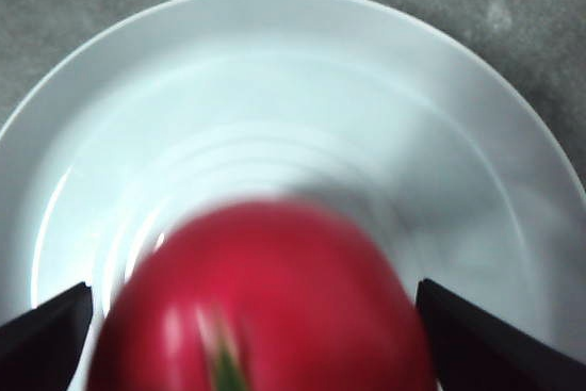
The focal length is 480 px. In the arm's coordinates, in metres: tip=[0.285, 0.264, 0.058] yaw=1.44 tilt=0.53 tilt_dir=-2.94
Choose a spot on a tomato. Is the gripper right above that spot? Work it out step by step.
Tomato: at (266, 321)
Where the gripper would land: (257, 296)
Offset right in the image ≈ 0.008 m
Offset up in the image ≈ 0.000 m
Image right, in the arm's axes = (cos(yaw), sin(yaw)) = (cos(1.44), sin(1.44)) = (0.130, 0.991)
Image up, in the arm's axes = (-sin(yaw), cos(yaw)) = (-0.991, 0.130)
Move = offset right · image right + offset up · image up = 0.008 · (0.130, 0.991) + 0.000 · (-0.991, 0.130) = (0.001, 0.008) m
Goal = tip + move = (0.285, 0.264) + (0.001, 0.008) = (0.286, 0.272) m
Distance to move = √(0.001² + 0.008²) = 0.008 m
Lined up (within 0.02 m)? 0.008 < 0.02, so yes
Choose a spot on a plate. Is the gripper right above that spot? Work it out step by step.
Plate: at (256, 85)
Where the gripper would land: (257, 296)
Offset right in the image ≈ -0.004 m
Offset up in the image ≈ 0.063 m
Image right, in the arm's axes = (cos(yaw), sin(yaw)) = (cos(1.44), sin(1.44)) = (0.130, 0.991)
Image up, in the arm's axes = (-sin(yaw), cos(yaw)) = (-0.991, 0.130)
Move = offset right · image right + offset up · image up = -0.004 · (0.130, 0.991) + 0.063 · (-0.991, 0.130) = (-0.063, 0.004) m
Goal = tip + move = (0.285, 0.264) + (-0.063, 0.004) = (0.222, 0.268) m
Distance to move = √((-0.063)² + 0.004²) = 0.063 m
Lined up (within 0.02 m)? 0.063 ≥ 0.02, so no
